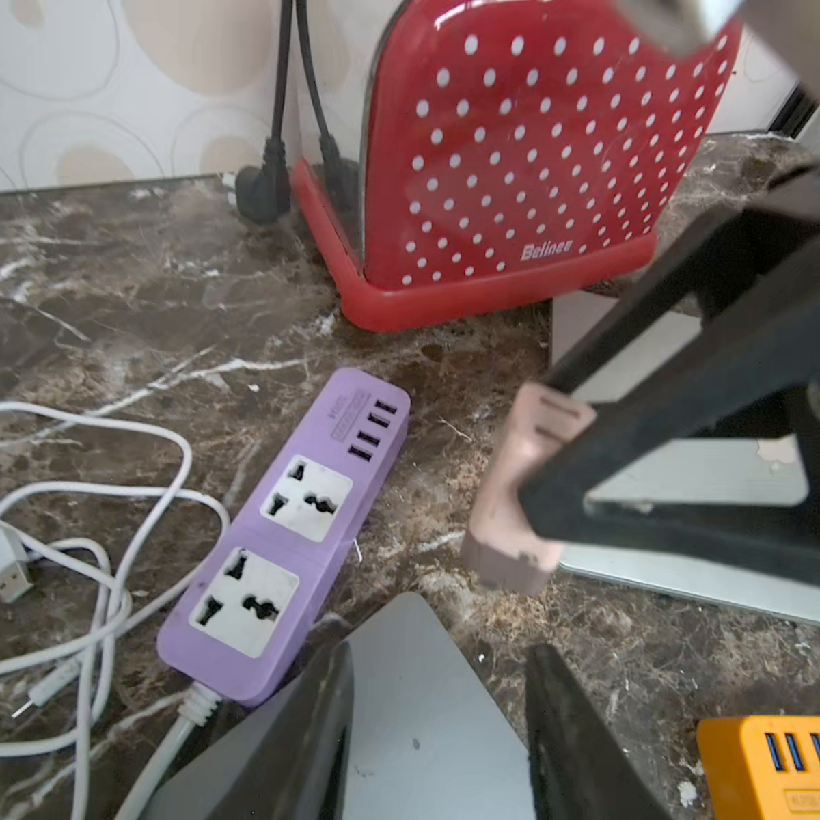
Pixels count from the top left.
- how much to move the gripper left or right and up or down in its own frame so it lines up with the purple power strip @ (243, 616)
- left 3.2 inches, then down 2.8 inches
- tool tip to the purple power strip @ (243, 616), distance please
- 5.1 inches
